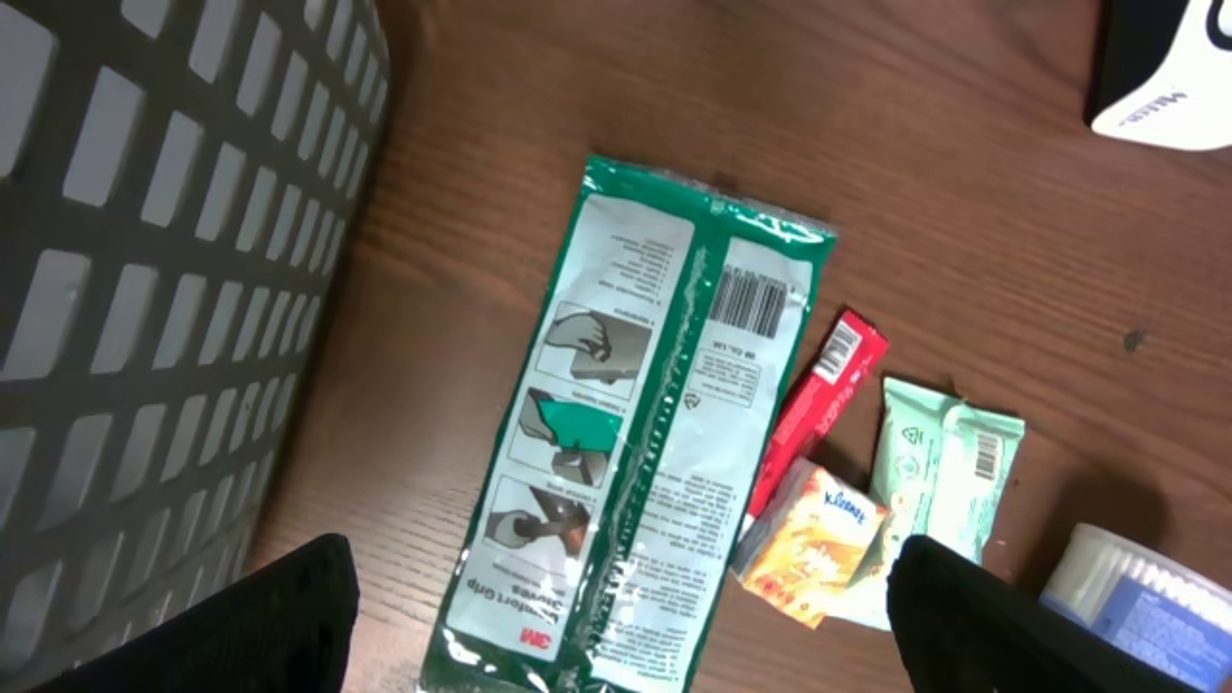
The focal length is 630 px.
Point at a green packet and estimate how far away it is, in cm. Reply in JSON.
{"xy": [682, 291], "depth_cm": 32.6}
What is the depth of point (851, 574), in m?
0.322
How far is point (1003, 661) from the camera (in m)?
0.067
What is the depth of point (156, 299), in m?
0.152
